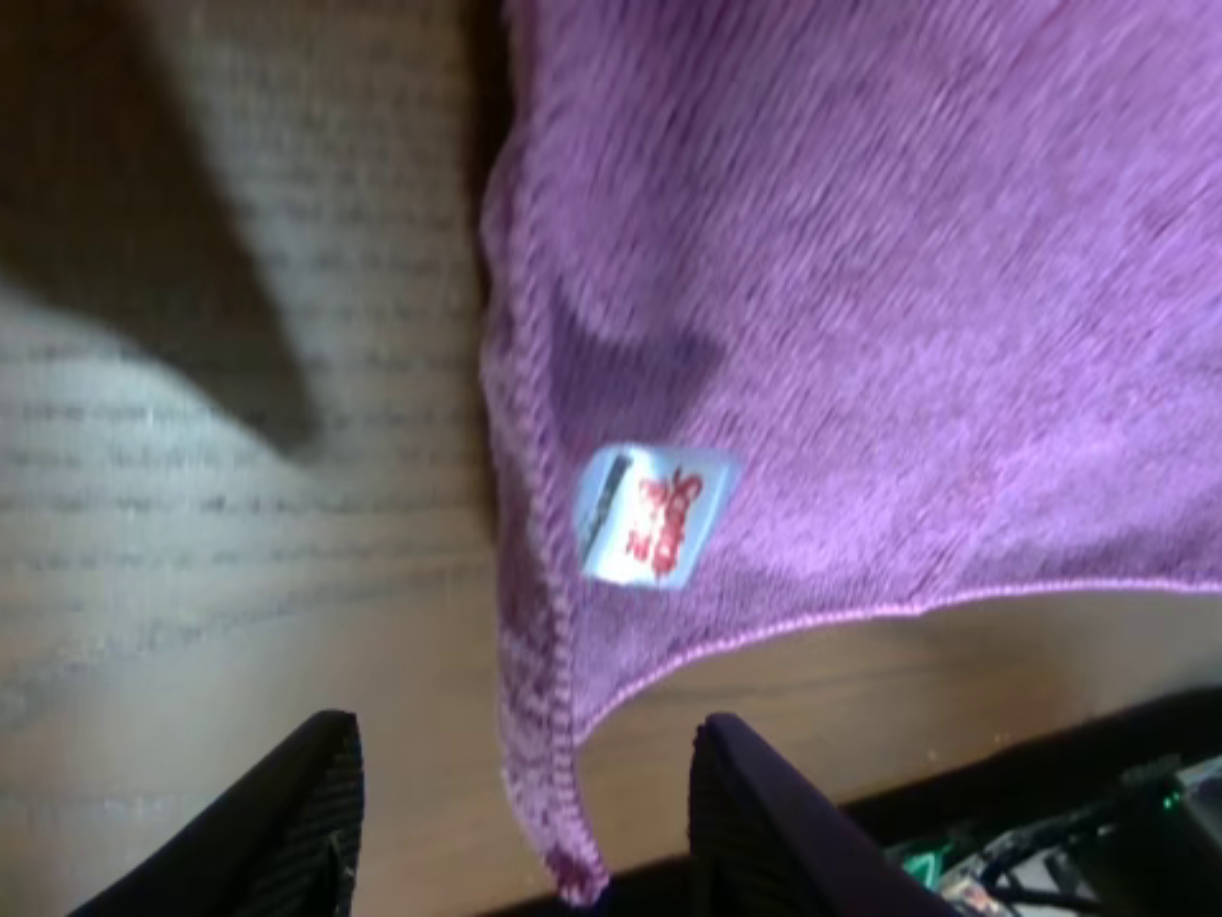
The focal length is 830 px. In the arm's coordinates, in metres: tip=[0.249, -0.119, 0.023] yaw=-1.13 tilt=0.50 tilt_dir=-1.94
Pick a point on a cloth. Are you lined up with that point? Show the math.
Cloth: pixel (905, 240)
Spot straight below the gripper: (422, 519)
Error right in the image ≈ 0.064 m
Error up in the image ≈ 0.036 m
Image right, in the arm's axes = (cos(yaw), sin(yaw)) = (cos(-1.13), sin(-1.13)) = (0.427, -0.904)
Image up, in the arm's axes = (-sin(yaw), cos(yaw)) = (0.904, 0.427)
Move = error right × image right + error up × image up = 0.064 × (0.427, -0.904) + 0.036 × (0.904, 0.427) = (0.060, -0.042) m
Goal = tip + move = (0.249, -0.119) + (0.060, -0.042) = (0.309, -0.161) m
Distance to move = √(0.060² + (-0.042)²) = 0.073 m
Lined up (within 0.02 m)? 0.073 ≥ 0.02, so no
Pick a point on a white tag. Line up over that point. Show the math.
White tag: pixel (627, 520)
Spot straight below the gripper: (422, 519)
Error right in the image ≈ 0.028 m
Error up in the image ≈ -0.001 m
Image right, in the arm's axes = (cos(yaw), sin(yaw)) = (cos(-1.13), sin(-1.13)) = (0.427, -0.904)
Image up, in the arm's axes = (-sin(yaw), cos(yaw)) = (0.904, 0.427)
Move = error right × image right + error up × image up = 0.028 × (0.427, -0.904) + (-0.001) × (0.904, 0.427) = (0.011, -0.026) m
Goal = tip + move = (0.249, -0.119) + (0.011, -0.026) = (0.260, -0.145) m
Distance to move = √(0.011² + (-0.026)²) = 0.028 m
Lined up before the move (within 0.02 m)? 0.028 ≥ 0.02, so no
